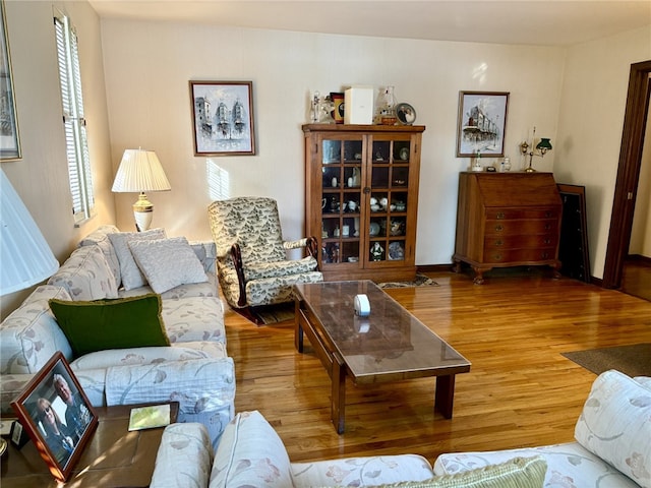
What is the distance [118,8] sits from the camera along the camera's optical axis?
3.59 m

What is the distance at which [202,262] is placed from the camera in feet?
11.4

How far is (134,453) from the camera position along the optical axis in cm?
123

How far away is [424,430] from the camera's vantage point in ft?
7.28

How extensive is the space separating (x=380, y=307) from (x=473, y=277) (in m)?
2.46

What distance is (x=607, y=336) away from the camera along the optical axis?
3354 mm

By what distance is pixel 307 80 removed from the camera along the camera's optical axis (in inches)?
174

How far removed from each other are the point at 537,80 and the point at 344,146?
2.35 m

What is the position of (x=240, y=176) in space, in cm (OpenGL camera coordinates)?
(-83, 66, -444)

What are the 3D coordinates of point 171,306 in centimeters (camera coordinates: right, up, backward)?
(-90, -37, -266)

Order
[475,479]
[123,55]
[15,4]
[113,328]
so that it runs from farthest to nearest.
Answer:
[123,55] > [15,4] > [113,328] > [475,479]

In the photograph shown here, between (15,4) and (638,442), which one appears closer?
(638,442)

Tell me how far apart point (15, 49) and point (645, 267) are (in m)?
6.20

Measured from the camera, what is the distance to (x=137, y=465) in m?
1.18

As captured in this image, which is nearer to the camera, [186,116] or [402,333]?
[402,333]

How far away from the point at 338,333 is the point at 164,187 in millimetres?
2010

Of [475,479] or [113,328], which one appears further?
[113,328]

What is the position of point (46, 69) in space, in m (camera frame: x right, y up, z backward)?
(-1.49, 0.93, -2.43)

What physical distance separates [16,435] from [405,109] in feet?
13.6

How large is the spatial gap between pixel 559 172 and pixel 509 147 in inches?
25.9

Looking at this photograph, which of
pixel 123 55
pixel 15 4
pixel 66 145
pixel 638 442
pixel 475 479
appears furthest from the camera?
pixel 123 55

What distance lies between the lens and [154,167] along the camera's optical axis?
138 inches

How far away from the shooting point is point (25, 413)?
1.08 metres
